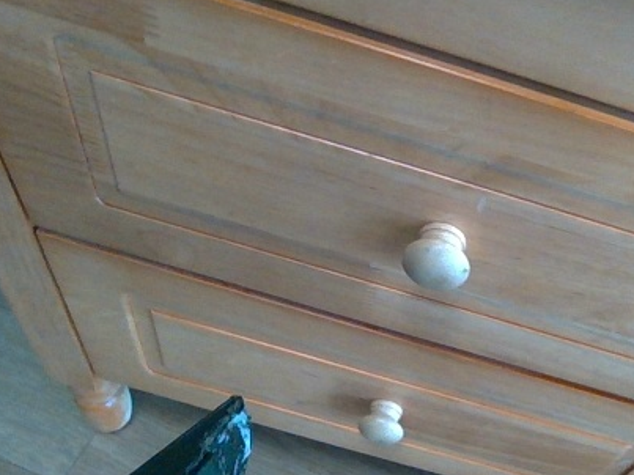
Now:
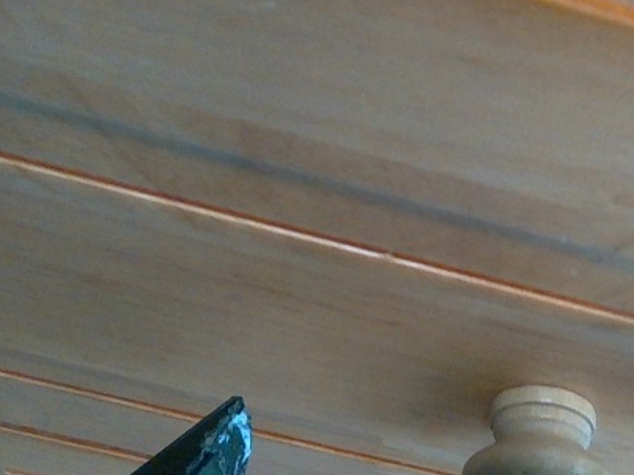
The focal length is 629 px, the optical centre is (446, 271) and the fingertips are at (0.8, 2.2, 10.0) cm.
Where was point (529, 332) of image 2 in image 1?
[429, 192]
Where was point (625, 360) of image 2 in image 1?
[471, 207]
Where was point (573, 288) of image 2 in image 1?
[443, 169]
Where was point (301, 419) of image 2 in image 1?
[330, 251]
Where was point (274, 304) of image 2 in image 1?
[325, 179]
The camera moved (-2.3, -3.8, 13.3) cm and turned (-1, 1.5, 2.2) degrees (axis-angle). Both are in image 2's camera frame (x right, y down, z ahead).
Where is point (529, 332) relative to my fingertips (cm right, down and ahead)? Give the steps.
Match in image 1: (429, 192)
Lens distortion: small
Without the rotation = (429, 192) rotated by (1, -1.5, -2.2) degrees = (409, 182)
Parallax in y = 182 − 332 = -150 px
Pixels from centre = 182 − 271 = -89 px
Depth = (focal length × move down − pixels from centre × move ahead) ÷ parallax = (629 × (-3.8) − (-89) × 13.3) ÷ (-150) = (-2390.2 − (-1183.7)) ÷ (-150) = -1206.5 ÷ (-150) = 8.0 cm
Right of the camera = (x − centre x) × depth ÷ focal length = (529 − 446) × 8.0 ÷ 629 = 1.1 cm
Down from the camera = (y − centre y) × depth ÷ focal length = (332 − 271) × 8.0 ÷ 629 = 0.8 cm
Offset = (right, down, depth) − fingertips = (1.1, 0.8, 8.0) − (0.8, 2.2, 10.0) = (0.3, -1.4, -2.0) cm
Between the fingers? no
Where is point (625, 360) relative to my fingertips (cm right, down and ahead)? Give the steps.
Match in image 1: (471, 207)
Lens distortion: small
Without the rotation = (471, 207) rotated by (1, -1.5, -2.2) degrees = (452, 195)
Parallax in x = 452 − 625 = -173 px
Pixels from centre = 452 − 446 = 6 px
Depth = (focal length × move right − pixels from centre × move ahead) ÷ parallax = (629 × (-2.3) − 6 × 13.3) ÷ (-173) = (-1446.7 − 79.8) ÷ (-173) = -1526.5 ÷ (-173) = 8.8 cm
Right of the camera = (x − centre x) × depth ÷ focal length = (625 − 446) × 8.8 ÷ 629 = 2.5 cm
Down from the camera = (y − centre y) × depth ÷ focal length = (360 − 271) × 8.8 ÷ 629 = 1.2 cm
Offset = (right, down, depth) − fingertips = (2.5, 1.2, 8.8) − (0.8, 2.2, 10.0) = (1.7, -1.0, -1.2) cm
Between the fingers? maybe
